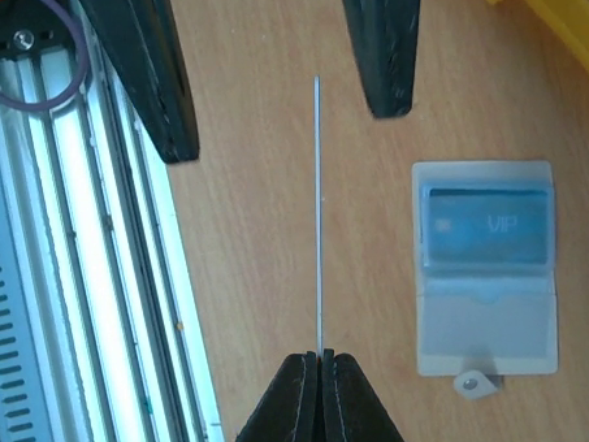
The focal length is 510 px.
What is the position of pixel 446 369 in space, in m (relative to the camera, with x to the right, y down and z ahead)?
(0.113, 0.110, 0.379)

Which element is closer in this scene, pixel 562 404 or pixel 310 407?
pixel 310 407

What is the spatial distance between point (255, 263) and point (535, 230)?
209mm

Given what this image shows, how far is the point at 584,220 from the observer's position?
1.229 feet

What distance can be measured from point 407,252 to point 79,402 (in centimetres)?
27.4

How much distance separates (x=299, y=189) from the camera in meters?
0.391

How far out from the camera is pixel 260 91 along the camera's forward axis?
394 mm

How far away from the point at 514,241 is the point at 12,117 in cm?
39.7

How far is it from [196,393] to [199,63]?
25.4 cm

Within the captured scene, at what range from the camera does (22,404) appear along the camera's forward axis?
1.322ft

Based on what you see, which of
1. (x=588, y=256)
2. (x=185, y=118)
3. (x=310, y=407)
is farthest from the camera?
(x=588, y=256)

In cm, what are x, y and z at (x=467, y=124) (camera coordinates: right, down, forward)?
(13.2, -7.4, 38.1)

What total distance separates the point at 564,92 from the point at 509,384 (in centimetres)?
22.4

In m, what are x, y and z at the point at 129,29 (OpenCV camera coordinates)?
(-0.028, -0.032, 0.085)

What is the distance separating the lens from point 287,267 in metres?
0.391

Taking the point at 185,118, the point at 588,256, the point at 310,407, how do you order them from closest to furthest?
1. the point at 310,407
2. the point at 185,118
3. the point at 588,256

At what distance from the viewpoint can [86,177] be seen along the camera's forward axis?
404mm

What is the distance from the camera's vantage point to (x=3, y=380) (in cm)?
40.4

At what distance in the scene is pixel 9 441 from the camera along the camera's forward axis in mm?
402

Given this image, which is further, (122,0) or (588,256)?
(588,256)

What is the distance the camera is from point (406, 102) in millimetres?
103

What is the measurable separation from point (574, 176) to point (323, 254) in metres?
0.199
